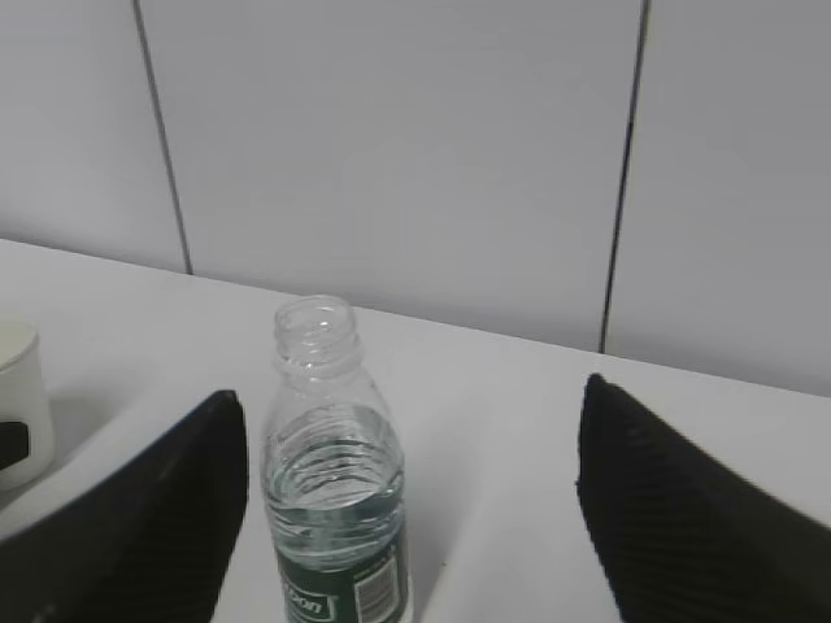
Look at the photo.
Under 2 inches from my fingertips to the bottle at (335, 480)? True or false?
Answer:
False
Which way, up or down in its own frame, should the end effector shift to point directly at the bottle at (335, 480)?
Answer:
Down
